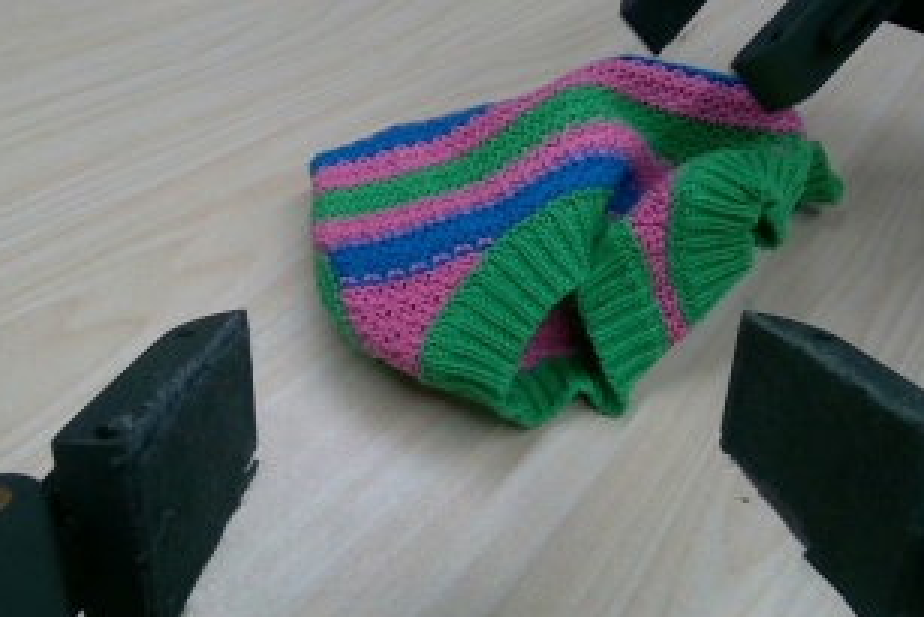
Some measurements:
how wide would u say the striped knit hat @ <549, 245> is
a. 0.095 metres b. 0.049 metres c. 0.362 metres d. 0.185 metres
a. 0.095 metres

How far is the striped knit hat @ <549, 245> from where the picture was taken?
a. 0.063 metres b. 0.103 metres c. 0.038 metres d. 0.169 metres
d. 0.169 metres

